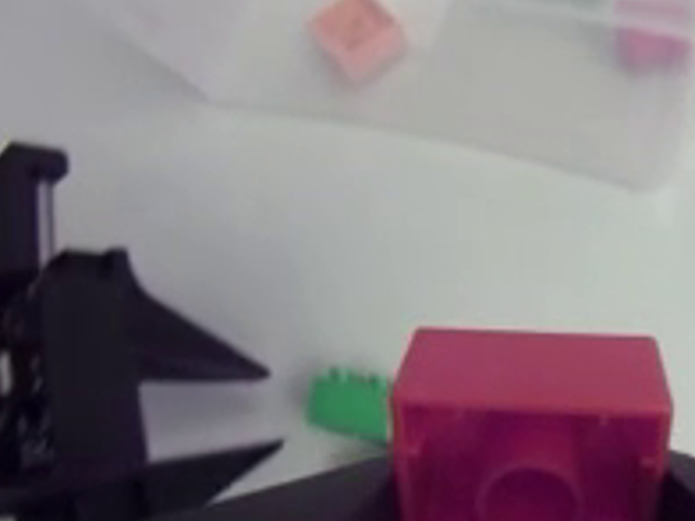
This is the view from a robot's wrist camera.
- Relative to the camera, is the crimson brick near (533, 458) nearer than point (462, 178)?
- Yep
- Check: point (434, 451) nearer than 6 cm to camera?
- Nope
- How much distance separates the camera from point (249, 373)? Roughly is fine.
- Roughly 29 cm.
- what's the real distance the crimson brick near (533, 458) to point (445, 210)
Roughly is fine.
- The distance is about 26 cm.
